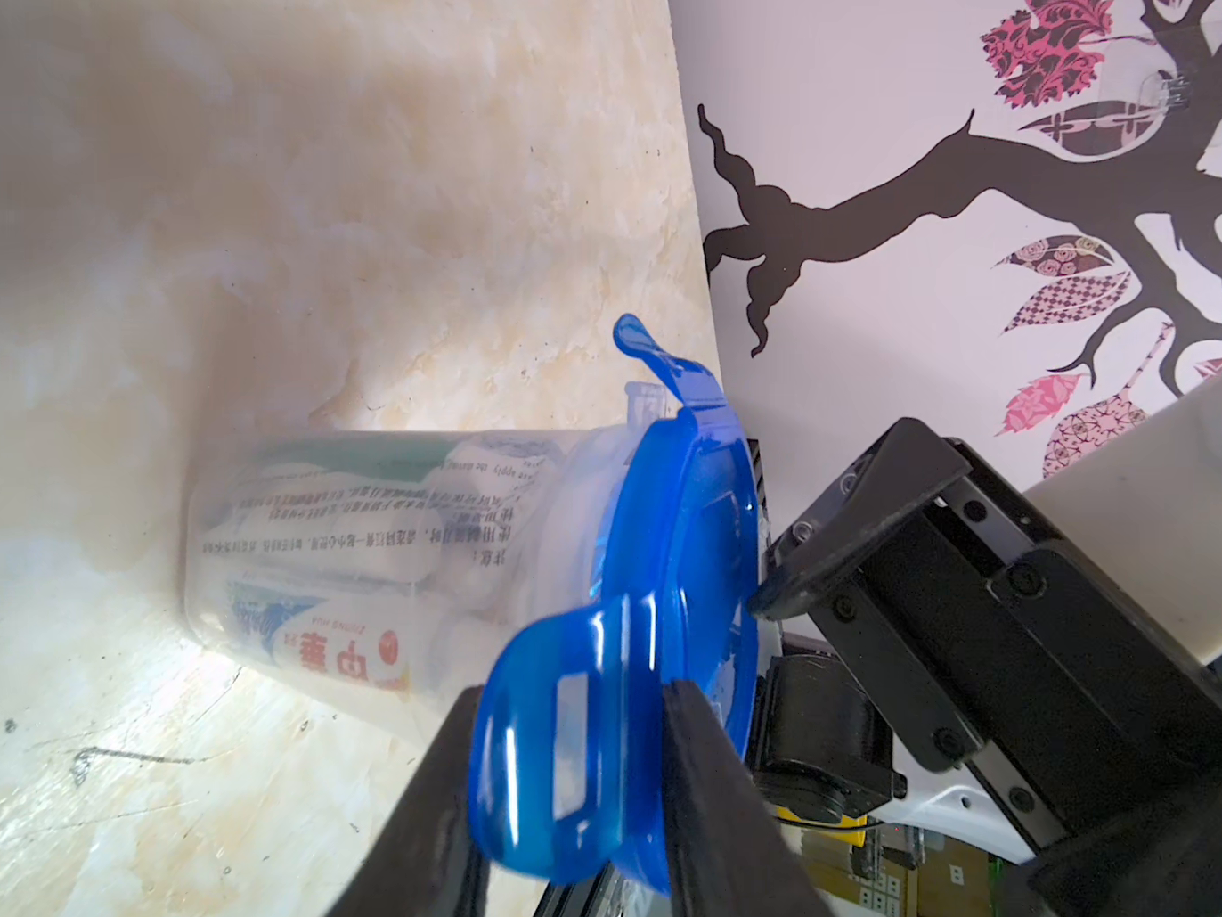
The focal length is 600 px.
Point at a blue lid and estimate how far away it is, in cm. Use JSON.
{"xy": [663, 627], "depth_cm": 9.3}
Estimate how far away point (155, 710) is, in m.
0.17
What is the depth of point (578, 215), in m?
0.38
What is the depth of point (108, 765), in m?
0.16
